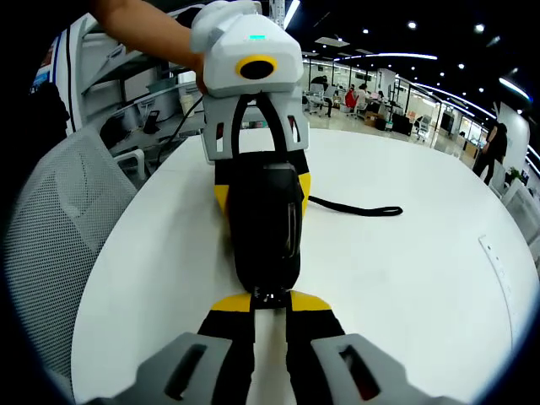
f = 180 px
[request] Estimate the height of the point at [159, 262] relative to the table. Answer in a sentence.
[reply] It's 0.0 inches up.
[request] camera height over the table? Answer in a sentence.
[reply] It's 5.4 inches up.
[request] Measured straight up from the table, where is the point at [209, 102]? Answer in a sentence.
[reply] It's 4.7 inches up.
